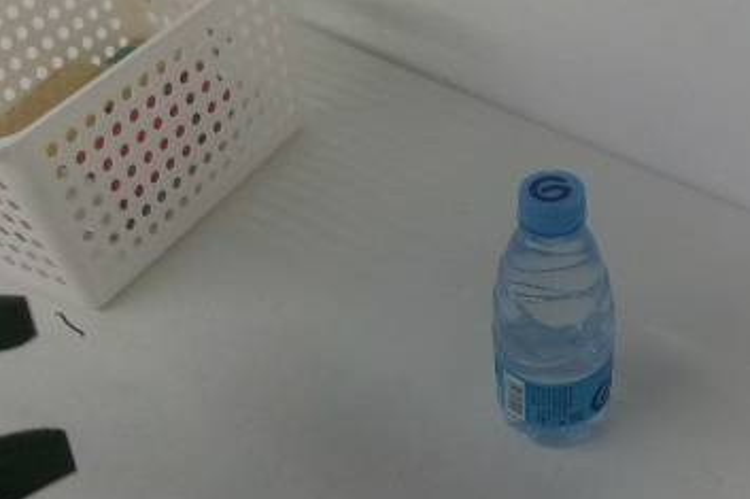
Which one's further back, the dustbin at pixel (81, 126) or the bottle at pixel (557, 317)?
dustbin
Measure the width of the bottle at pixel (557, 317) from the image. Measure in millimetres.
61
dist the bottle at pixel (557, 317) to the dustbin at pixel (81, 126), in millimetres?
293
